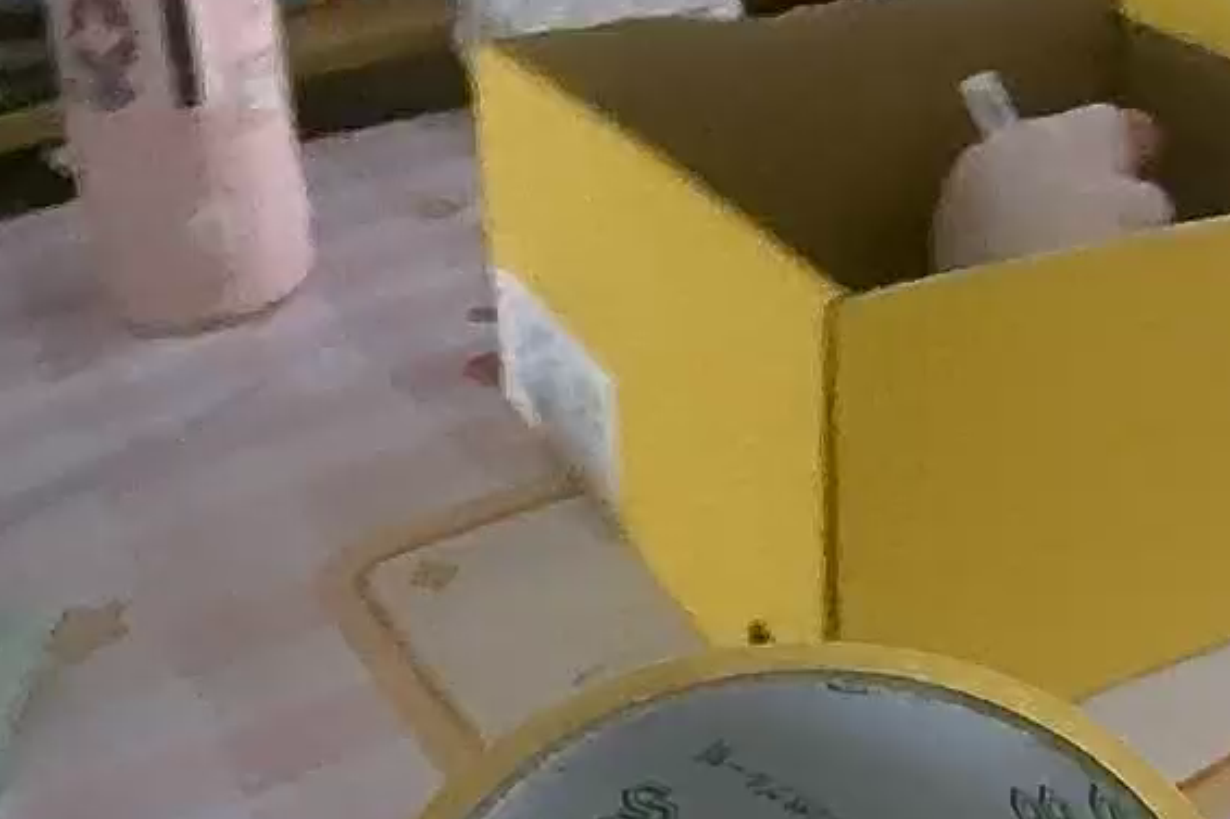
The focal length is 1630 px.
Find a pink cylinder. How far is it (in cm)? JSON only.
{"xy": [177, 92], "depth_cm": 51.2}
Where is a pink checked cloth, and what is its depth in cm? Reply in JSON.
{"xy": [101, 494], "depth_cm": 46.9}
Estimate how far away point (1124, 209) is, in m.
0.475
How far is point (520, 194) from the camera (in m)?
0.444
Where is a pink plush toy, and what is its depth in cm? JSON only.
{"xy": [1046, 179], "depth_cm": 48.1}
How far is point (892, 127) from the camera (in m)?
0.518
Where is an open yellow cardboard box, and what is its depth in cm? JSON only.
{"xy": [1144, 429], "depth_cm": 34.4}
